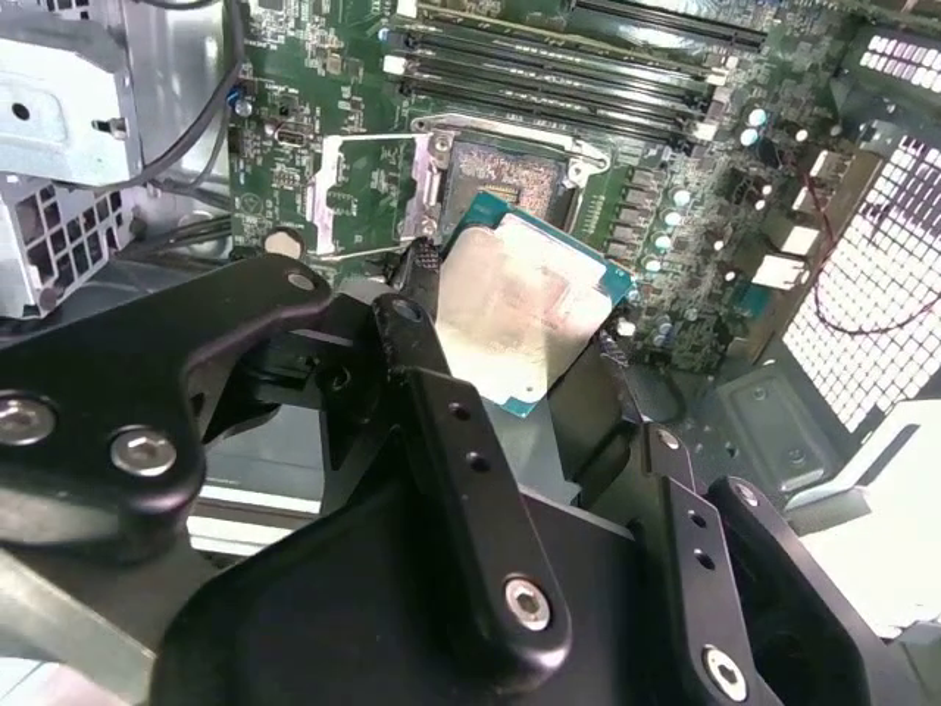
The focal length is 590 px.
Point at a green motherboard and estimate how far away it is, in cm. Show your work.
Position in the image: (649, 128)
Edges: (233, 186), (799, 186)
Apparent size = 799 - 233 = 566 px
Actual size ≈ 29.5 cm
Depth = focal length × actual size / apparent size = 590 × 29.5 / 566 = 30.8 cm
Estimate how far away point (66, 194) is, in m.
0.274
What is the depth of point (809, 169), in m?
0.284
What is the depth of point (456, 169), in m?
0.298
